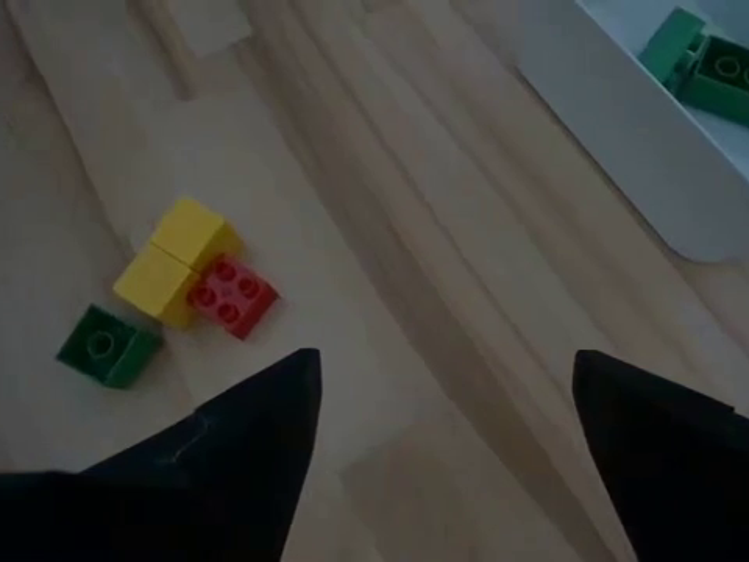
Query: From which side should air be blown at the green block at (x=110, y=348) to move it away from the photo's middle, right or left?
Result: right
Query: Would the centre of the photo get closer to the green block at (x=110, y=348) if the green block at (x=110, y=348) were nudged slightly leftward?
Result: no
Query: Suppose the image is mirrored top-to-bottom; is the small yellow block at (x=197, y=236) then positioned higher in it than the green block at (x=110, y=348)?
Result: no
